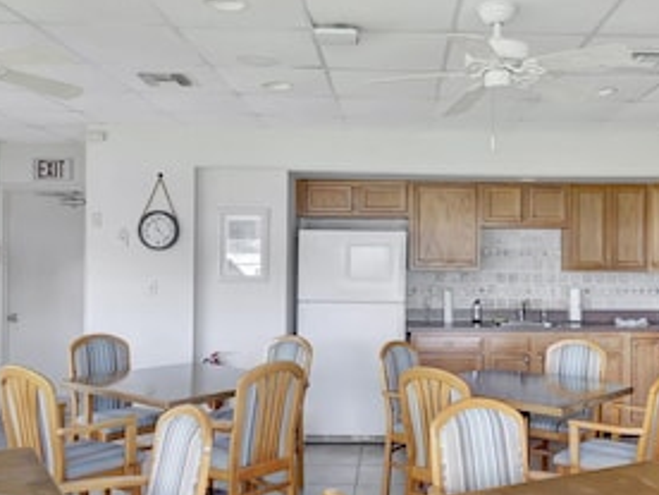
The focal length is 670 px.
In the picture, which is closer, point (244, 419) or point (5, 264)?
point (244, 419)

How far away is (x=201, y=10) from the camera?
302 centimetres

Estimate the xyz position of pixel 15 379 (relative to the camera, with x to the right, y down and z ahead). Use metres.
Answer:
(-1.35, 0.58, 3.10)

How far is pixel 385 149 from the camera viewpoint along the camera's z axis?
17.5ft

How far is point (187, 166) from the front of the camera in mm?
5501

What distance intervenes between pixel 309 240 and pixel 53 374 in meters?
2.88

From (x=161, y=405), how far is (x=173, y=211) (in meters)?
2.39

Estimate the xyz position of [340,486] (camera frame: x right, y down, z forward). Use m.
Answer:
(0.09, 1.55, 4.30)

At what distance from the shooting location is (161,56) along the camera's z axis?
3.70m

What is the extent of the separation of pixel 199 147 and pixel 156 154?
0.34 meters

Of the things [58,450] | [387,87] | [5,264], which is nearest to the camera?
[58,450]

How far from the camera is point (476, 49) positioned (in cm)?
333

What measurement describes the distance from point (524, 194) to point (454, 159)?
2.83 ft

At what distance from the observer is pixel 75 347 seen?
14.6ft

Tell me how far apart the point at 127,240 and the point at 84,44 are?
218cm

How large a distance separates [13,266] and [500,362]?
4.48 meters

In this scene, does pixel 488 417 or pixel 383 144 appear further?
pixel 383 144

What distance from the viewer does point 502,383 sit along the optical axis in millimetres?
3676

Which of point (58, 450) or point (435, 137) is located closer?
point (58, 450)

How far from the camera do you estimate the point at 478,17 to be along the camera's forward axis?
114 inches

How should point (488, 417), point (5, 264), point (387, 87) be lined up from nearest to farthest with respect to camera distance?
point (488, 417)
point (387, 87)
point (5, 264)

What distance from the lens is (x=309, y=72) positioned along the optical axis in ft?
12.7

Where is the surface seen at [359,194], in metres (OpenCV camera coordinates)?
(0.30, -0.45, 5.83)
